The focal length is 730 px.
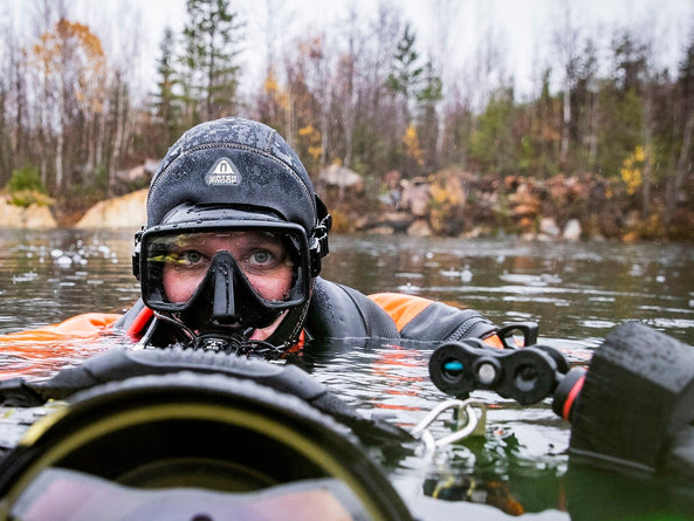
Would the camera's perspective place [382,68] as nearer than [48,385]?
No

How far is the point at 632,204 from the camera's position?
3549cm

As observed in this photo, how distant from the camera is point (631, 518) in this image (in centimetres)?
177

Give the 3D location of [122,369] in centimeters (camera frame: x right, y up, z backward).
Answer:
(-48, -23, -152)

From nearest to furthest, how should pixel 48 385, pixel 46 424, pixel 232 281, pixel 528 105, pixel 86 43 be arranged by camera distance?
1. pixel 46 424
2. pixel 48 385
3. pixel 232 281
4. pixel 86 43
5. pixel 528 105

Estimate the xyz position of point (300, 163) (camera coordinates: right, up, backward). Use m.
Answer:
(-0.28, 0.55, -4.25)

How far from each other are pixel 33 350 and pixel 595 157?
40.7m

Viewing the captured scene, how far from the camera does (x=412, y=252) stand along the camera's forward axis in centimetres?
1844

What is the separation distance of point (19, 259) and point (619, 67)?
45.3 metres

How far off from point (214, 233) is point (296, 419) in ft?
7.07

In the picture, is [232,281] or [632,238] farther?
[632,238]

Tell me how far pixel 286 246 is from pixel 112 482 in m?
2.20

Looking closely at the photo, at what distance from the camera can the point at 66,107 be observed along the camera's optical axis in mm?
40829

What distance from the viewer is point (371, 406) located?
270 centimetres

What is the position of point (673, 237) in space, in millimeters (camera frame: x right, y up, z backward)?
(12664, 847, -31535)

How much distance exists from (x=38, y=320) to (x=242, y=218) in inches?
120

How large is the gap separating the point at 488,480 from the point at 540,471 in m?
0.18

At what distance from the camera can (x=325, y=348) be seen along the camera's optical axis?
12.8 feet

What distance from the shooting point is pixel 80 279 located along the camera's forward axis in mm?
9131

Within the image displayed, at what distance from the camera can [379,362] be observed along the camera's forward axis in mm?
3641

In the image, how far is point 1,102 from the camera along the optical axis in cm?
4037

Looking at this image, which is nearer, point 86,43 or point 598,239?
point 598,239

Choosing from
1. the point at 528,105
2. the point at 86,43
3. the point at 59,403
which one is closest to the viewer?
the point at 59,403
